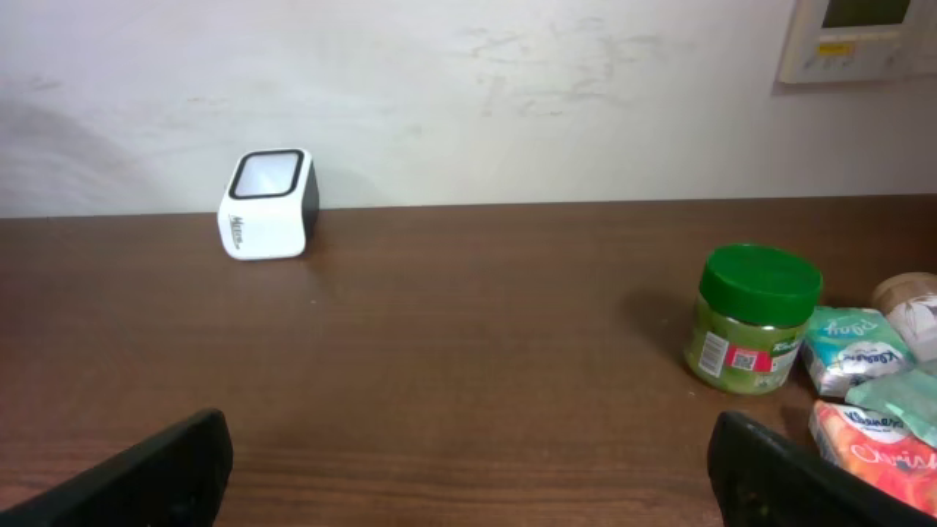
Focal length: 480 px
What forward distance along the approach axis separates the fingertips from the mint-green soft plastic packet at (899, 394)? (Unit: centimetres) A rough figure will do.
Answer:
Looks like 14 centimetres.
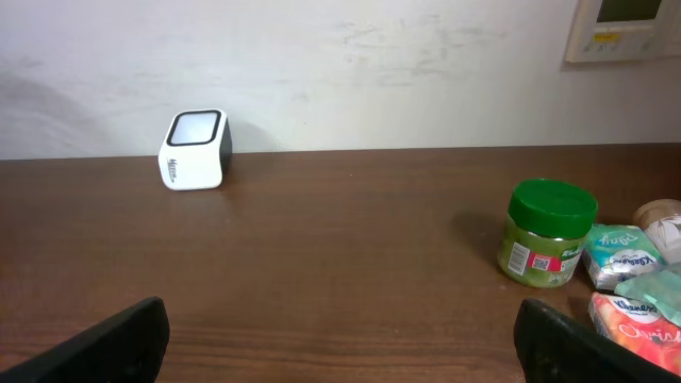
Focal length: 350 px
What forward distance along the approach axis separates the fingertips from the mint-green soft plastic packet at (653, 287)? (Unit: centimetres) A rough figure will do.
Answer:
Looks like 14 centimetres.
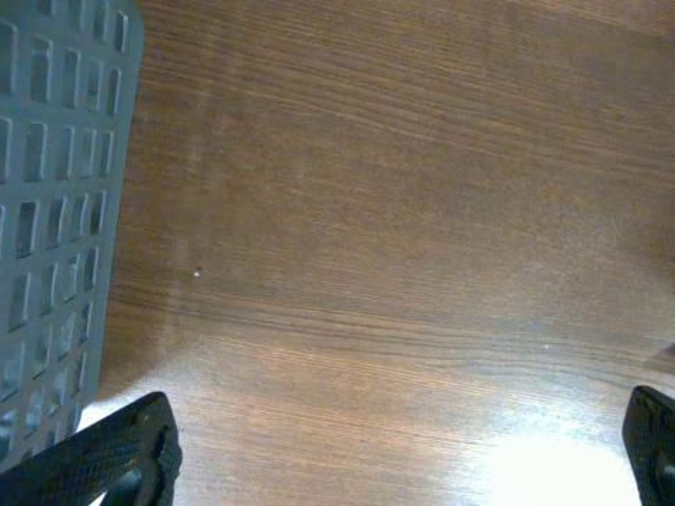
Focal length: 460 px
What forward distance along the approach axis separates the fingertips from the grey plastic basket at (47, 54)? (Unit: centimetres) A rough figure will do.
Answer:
Looks like 16 centimetres.
